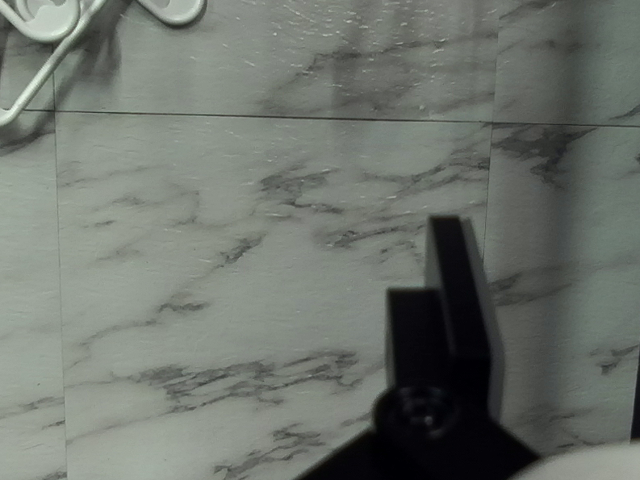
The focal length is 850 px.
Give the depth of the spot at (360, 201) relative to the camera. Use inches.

approx. 24.5 inches

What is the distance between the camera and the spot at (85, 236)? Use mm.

approx. 568 millimetres

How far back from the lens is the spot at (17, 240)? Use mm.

approx. 556 millimetres

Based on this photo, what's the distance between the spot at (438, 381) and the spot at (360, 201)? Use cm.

approx. 51.6 centimetres

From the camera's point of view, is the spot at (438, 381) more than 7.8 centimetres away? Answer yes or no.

yes

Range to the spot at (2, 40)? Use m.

approx. 0.531 metres

